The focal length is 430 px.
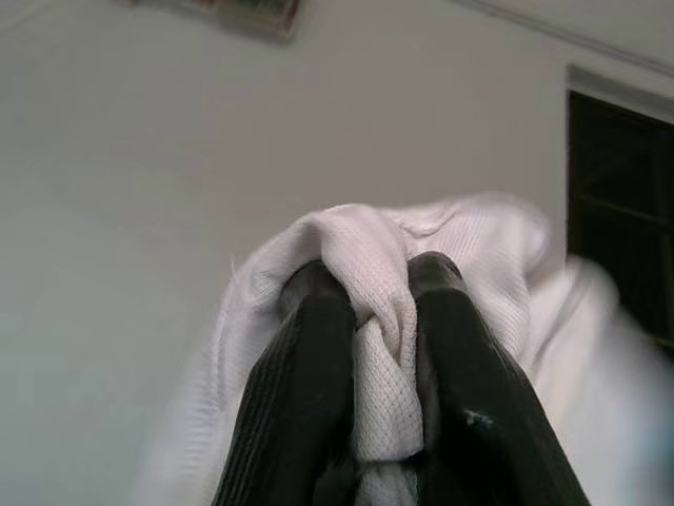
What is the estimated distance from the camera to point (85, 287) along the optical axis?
825 millimetres

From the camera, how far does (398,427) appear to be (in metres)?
0.061

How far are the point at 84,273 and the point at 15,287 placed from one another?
12.9 cm

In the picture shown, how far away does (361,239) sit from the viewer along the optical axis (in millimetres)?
80

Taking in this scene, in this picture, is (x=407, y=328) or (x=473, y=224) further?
(x=473, y=224)

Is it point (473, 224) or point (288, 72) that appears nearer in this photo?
point (473, 224)

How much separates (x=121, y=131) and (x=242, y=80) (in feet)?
0.958

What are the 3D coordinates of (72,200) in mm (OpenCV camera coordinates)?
(-531, -94, 847)

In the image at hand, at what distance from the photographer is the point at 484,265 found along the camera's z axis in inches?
4.16

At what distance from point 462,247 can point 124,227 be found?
871 millimetres

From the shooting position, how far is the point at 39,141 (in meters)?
0.861

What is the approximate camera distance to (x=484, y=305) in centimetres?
9.7

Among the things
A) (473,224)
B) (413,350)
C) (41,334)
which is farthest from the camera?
(41,334)

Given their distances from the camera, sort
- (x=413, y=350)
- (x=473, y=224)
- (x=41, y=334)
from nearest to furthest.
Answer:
(x=413, y=350) < (x=473, y=224) < (x=41, y=334)

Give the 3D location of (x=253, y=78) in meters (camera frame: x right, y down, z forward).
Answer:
(-0.199, -0.399, 1.001)

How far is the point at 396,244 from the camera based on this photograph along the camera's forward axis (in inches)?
3.30

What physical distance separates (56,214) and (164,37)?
47.9 centimetres

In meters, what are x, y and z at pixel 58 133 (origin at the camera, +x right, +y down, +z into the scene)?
(-0.575, -0.236, 0.872)

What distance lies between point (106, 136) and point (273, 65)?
16.22 inches

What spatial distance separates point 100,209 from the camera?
850 millimetres

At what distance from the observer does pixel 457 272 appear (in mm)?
85

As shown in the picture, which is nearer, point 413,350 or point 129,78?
point 413,350

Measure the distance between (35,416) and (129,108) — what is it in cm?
63.9
